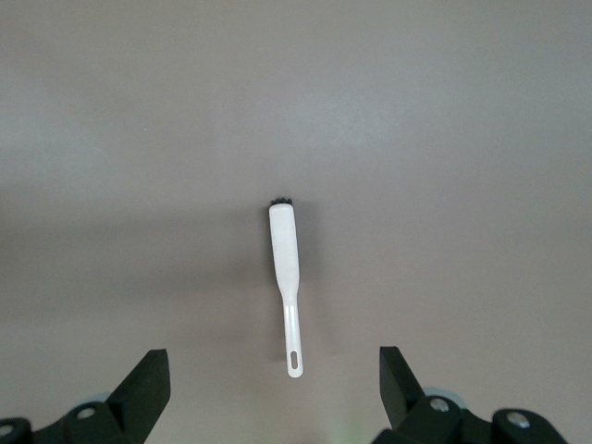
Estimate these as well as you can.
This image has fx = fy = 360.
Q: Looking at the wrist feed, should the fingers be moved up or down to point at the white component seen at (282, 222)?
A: Up, toward the white component seen at (282, 222).
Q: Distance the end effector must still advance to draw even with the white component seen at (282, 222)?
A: That'd be 16 in.
